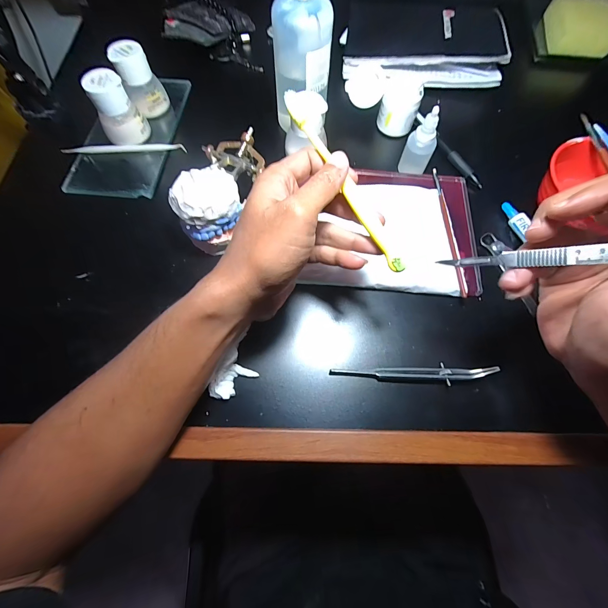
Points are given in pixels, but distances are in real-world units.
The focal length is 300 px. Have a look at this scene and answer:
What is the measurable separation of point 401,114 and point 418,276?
199mm

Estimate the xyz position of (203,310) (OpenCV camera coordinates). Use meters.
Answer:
(-0.065, 0.004, 0.191)

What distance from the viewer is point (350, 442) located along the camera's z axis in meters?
0.243

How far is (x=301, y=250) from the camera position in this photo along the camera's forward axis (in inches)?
7.47

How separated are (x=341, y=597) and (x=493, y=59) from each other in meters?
0.683

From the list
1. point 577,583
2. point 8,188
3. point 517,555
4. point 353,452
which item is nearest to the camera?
point 353,452

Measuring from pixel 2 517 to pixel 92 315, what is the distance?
0.532 feet

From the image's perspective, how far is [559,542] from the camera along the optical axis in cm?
81.9

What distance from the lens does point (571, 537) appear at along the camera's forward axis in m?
0.819

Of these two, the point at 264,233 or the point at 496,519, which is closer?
the point at 264,233

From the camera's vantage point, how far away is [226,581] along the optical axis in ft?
1.393

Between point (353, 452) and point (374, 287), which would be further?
point (374, 287)

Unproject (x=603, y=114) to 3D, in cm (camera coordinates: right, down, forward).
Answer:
(41.6, -26.4, 41.4)

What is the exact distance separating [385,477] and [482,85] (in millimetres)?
579

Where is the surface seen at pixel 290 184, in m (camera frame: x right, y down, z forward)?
(-0.009, -0.086, 0.214)

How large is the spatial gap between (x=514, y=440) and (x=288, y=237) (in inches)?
9.77

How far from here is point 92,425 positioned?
0.603 ft

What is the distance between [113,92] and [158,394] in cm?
32.1

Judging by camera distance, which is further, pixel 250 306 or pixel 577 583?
pixel 577 583

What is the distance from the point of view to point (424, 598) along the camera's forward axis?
0.358 metres

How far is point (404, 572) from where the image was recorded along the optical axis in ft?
1.253

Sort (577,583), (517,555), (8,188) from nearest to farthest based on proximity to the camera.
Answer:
(8,188) → (577,583) → (517,555)

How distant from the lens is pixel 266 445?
24.4 centimetres
